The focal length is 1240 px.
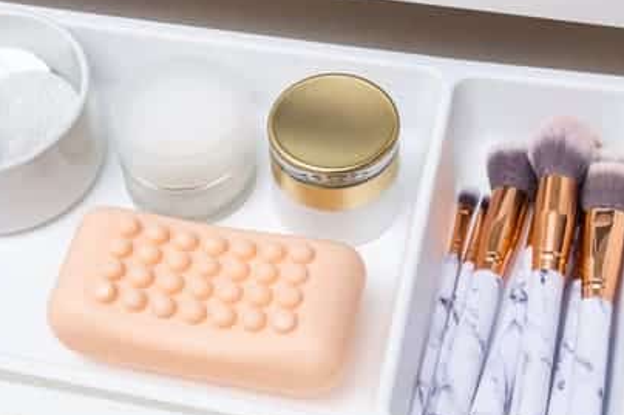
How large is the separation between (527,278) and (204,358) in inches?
6.1

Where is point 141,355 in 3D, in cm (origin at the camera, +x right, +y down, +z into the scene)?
(-7, 6, 53)

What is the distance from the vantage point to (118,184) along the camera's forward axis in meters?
0.63

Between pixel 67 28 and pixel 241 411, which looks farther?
pixel 67 28

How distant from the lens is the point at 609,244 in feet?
1.86

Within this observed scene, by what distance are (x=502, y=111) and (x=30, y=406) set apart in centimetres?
28

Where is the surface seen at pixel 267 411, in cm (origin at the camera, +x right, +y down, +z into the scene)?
(-2, 8, 50)

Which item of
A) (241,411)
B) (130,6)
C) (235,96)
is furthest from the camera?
(130,6)

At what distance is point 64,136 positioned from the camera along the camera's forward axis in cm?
57

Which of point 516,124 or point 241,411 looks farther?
point 516,124

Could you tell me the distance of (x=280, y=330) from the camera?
0.52m

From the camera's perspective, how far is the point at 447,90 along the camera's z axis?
60 cm

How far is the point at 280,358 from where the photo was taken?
513mm

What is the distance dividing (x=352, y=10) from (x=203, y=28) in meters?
0.11

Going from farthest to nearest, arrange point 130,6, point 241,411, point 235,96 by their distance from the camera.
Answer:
point 130,6 > point 235,96 > point 241,411

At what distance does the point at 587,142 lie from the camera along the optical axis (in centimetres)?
59

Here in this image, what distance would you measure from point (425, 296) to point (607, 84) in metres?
0.14

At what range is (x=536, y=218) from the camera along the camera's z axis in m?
0.58

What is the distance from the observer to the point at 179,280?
0.54m

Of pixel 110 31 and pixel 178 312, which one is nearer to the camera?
pixel 178 312

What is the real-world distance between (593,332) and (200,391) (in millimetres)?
171

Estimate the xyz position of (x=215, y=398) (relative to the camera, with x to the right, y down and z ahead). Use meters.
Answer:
(-0.04, 0.08, 0.51)

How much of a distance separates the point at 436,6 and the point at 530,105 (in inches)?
5.2
